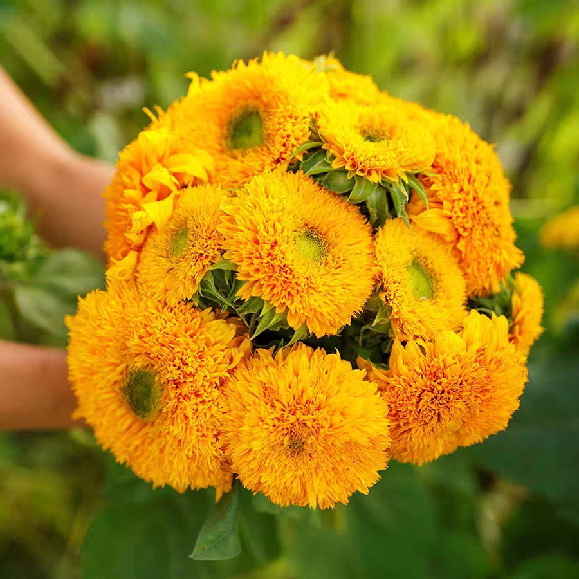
Query: Does the golden yellow bloom seen at (154, 383) surpass 0.3 metres in width? (yes/no)
Result: no
Query: Does the bouquet of sunflowers surpass 0.4 metres in width? (yes/no)
Result: no
Query: What is the maximum extent of the green flower center seen at (143, 394) in m?
Result: 0.032
Query: Could you work out the distance between the bouquet of sunflowers seen at (302, 288) and the golden yellow bloom seen at (154, 383) in m?
Result: 0.102
